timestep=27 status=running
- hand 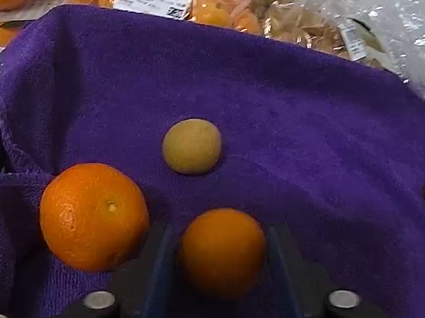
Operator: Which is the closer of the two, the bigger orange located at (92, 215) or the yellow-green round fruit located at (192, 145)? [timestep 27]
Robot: the bigger orange
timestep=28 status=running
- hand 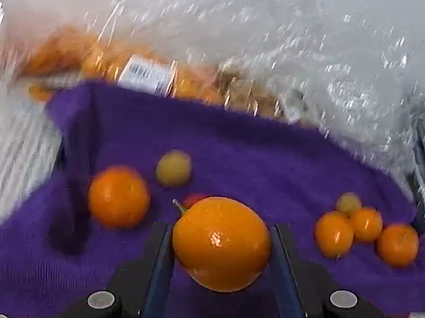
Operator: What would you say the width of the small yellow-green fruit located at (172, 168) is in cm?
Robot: 2.7 cm
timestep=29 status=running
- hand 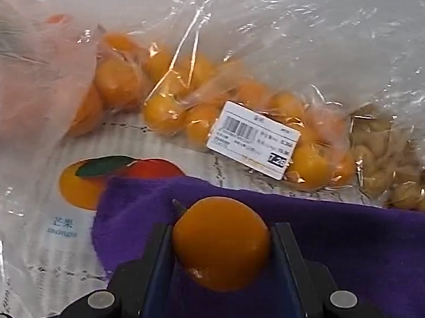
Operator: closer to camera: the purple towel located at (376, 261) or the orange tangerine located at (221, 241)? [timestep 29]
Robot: the orange tangerine
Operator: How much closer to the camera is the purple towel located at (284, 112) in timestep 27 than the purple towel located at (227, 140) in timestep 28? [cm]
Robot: 12.4 cm
